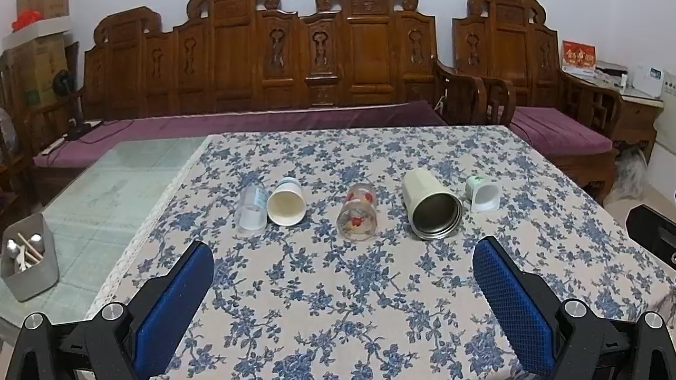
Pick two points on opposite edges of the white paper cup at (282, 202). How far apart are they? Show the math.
Real span ~ 6.9 cm
Edge pixels: (266, 206), (304, 198)
Span in the image = sqrt((304 - 266)**2 + (206 - 198)**2) = 39 px
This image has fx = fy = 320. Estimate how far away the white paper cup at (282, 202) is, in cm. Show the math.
Depth = focal length * real span / span in the image = 320 * 6.9 / 39 = 56.6 cm
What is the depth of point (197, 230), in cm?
54.7
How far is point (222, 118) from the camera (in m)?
1.490
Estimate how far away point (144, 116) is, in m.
1.602
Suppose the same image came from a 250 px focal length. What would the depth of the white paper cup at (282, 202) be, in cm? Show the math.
Depth = focal length * real span / span in the image = 250 * 6.9 / 39 = 44.2 cm
